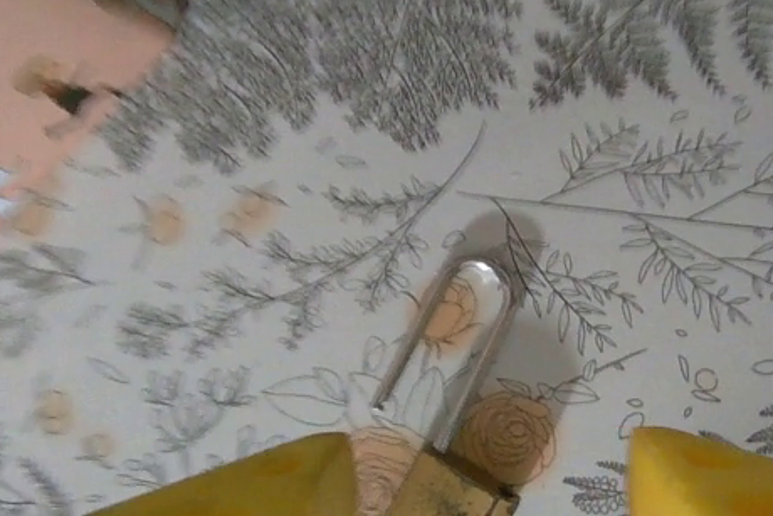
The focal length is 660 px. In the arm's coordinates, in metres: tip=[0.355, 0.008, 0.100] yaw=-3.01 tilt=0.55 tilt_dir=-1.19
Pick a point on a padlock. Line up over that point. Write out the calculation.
Padlock: at (449, 506)
Spot straight below the gripper: (537, 370)
Gap right in the image ≈ -0.024 m
Gap up in the image ≈ -0.033 m
Image right, in the arm's axes = (cos(yaw), sin(yaw)) = (cos(-3.01), sin(-3.01)) = (-0.991, -0.131)
Image up, in the arm's axes = (-sin(yaw), cos(yaw)) = (0.131, -0.991)
Move = gap right × image right + gap up × image up = -0.024 × (-0.991, -0.131) + (-0.033) × (0.131, -0.991) = (0.019, 0.036) m
New position = tip + move = (0.355, 0.008) + (0.019, 0.036) = (0.374, 0.044) m
Distance to move = √(0.019² + 0.036²) = 0.041 m
Lined up before the move (within 0.02 m)? 0.041 ≥ 0.02, so no
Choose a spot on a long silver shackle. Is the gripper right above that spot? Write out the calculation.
Long silver shackle: at (498, 338)
Spot straight below the gripper: (537, 370)
Gap right in the image ≈ -0.011 m
Gap up in the image ≈ 0.010 m
Image right, in the arm's axes = (cos(yaw), sin(yaw)) = (cos(-3.01), sin(-3.01)) = (-0.991, -0.131)
Image up, in the arm's axes = (-sin(yaw), cos(yaw)) = (0.131, -0.991)
Move = gap right × image right + gap up × image up = -0.011 × (-0.991, -0.131) + 0.010 × (0.131, -0.991) = (0.012, -0.008) m
New position = tip + move = (0.355, 0.008) + (0.012, -0.008) = (0.367, 0.000) m
Distance to move = √(0.012² + (-0.008)²) = 0.014 m
Lined up (within 0.02 m)? 0.014 < 0.02, so yes
